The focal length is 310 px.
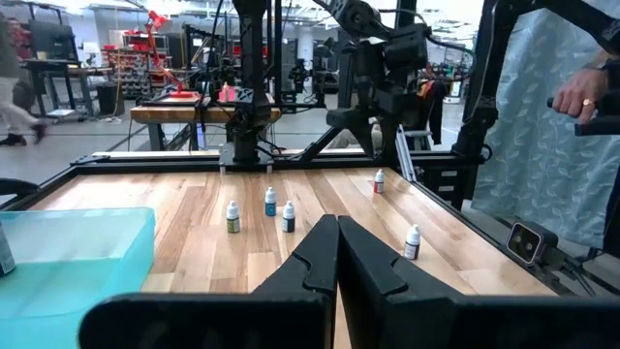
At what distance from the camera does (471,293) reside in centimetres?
36.7

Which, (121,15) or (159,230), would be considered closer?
(159,230)

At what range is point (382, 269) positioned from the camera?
0.067m

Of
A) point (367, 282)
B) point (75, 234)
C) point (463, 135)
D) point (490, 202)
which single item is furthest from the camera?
point (490, 202)

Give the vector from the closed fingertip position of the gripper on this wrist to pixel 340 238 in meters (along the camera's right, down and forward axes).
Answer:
(-0.002, -0.002, -0.023)

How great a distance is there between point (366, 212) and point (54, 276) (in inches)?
17.80

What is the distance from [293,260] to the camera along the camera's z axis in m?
0.072

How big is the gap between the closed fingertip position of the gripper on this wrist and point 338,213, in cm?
44.5

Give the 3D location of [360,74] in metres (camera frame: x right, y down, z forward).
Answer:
(0.088, -0.188, 0.570)

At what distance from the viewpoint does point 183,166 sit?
738 millimetres

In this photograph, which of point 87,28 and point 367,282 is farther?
point 87,28

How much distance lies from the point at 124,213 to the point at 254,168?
38.3 cm

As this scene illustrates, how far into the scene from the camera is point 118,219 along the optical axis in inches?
15.25

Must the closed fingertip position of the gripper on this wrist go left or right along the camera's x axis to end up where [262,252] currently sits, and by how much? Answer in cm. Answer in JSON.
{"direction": "left", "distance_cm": 8.1}

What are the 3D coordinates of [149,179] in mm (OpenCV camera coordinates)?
(-359, 5, 689)

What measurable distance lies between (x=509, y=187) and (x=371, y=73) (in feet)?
5.381

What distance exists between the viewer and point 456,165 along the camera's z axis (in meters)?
0.870

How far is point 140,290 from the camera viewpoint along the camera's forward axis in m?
0.357

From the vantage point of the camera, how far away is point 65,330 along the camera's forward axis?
0.799 ft

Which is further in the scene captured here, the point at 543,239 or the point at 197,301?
the point at 543,239

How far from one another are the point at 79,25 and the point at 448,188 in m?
4.828

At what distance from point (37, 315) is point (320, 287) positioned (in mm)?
408

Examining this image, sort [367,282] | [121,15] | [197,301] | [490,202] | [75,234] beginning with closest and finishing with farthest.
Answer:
[197,301]
[367,282]
[75,234]
[490,202]
[121,15]

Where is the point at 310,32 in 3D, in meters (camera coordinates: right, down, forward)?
(-0.025, -1.707, 3.679)

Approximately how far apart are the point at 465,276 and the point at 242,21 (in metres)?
0.609

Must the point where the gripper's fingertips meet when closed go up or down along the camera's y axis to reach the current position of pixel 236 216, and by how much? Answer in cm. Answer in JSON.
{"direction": "down", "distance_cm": 4.2}

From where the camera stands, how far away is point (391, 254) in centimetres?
7.5
